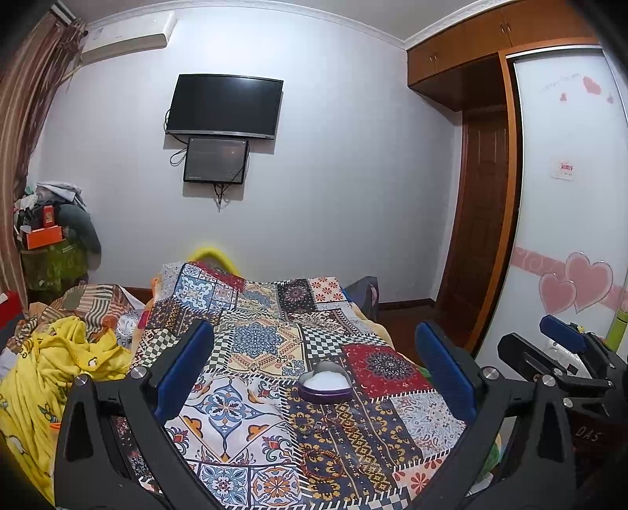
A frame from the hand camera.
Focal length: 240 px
For this photo, is the spot at [453, 105] or the spot at [136, 234] closer to the camera?
A) the spot at [136, 234]
B) the spot at [453, 105]
Answer: A
Between the spot at [515, 238] and the spot at [229, 128], what's the distance?
A) 3.2 m
B) 1.7 m
C) 1.0 m
D) 0.5 m
Answer: B
Is the spot at [281, 141] less than 0.64 m from the camera?
A) No
B) Yes
Answer: A
Does the camera see the spot at [141, 108] from a shorter distance than the spot at [515, 238]?
A) Yes
B) No
Answer: B
What's the spatial distance between the spot at [453, 105] and the spot at [141, 108]?
A) 1.3 m
B) 5.2 m
C) 2.6 m
Answer: C
Along the viewing direction, how far away is the spot at [182, 144]?
A) 2.5 m
B) 1.3 m
Answer: B
